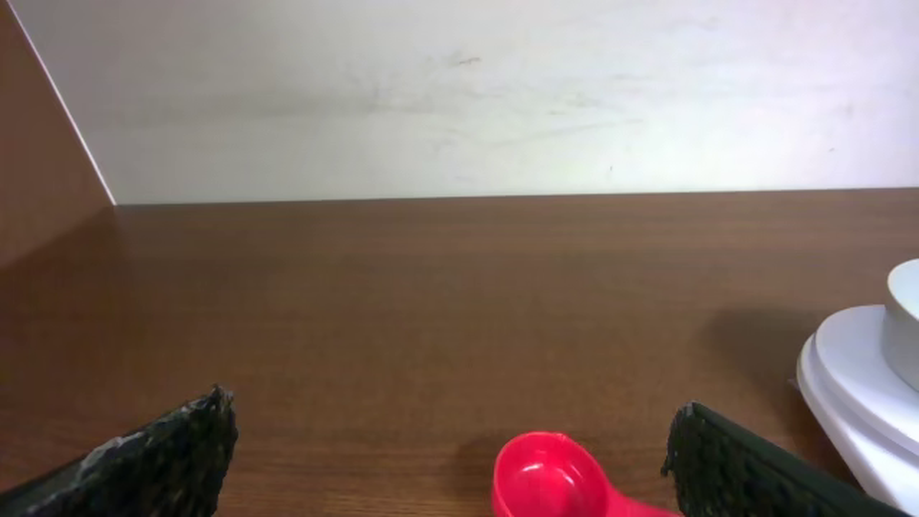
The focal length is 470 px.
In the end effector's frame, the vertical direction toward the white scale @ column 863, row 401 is down.
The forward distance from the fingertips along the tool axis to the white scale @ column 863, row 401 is 12 cm.
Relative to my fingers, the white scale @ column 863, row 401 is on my right.
